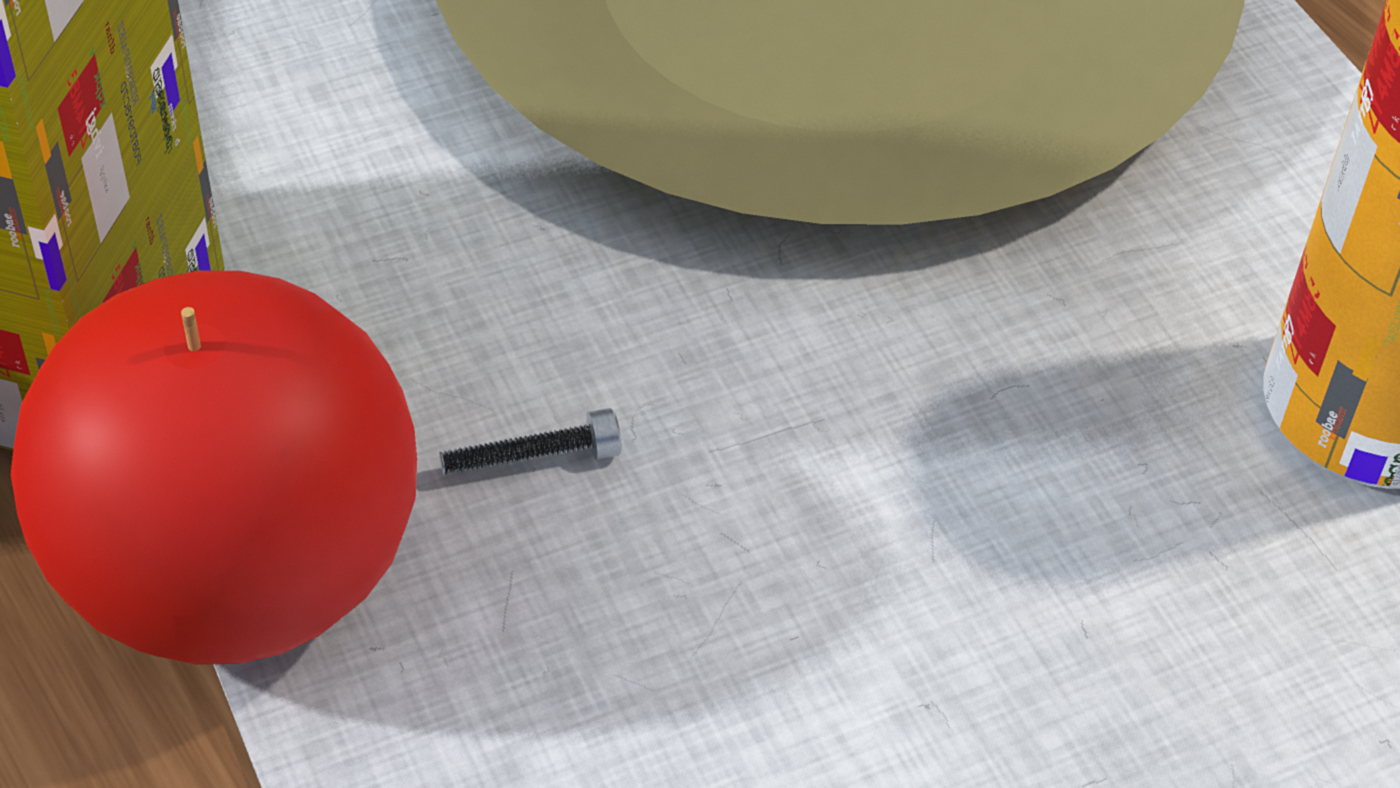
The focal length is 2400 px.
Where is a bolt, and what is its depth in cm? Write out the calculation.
Pixel: (541, 444)
Edges: (440, 463), (619, 430)
Span in the image = sqrt((619 - 440)^2 + (463 - 430)^2) = 182 px
Actual span: about 4.1 cm
Depth = focal length * actual span / span in the image = 2400 * 4.1 / 182 = 54.1 cm
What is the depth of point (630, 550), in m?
0.54
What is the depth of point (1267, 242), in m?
0.61
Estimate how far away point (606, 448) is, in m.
0.55
